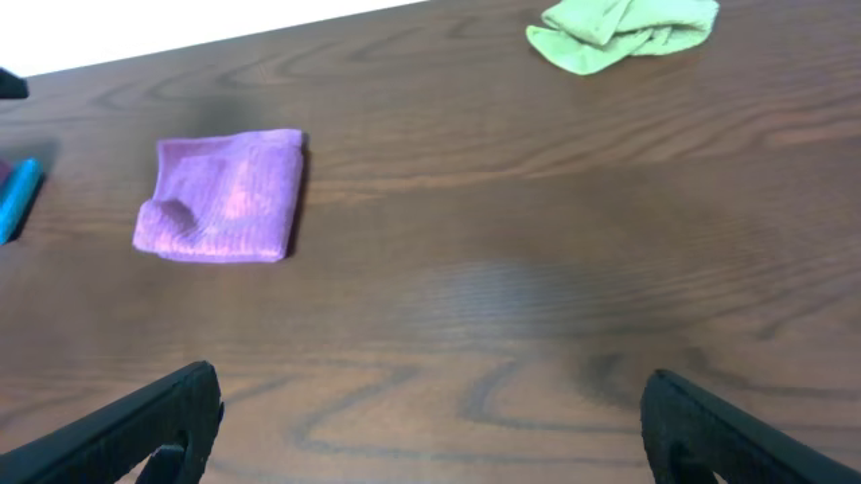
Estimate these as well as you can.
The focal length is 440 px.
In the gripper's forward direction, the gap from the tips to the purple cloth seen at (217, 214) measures 0.347 meters.
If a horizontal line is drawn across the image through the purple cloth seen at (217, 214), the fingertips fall below it.
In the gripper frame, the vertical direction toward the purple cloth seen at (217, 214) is down.
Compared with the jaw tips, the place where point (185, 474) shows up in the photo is lower.
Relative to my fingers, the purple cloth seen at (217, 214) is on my left.
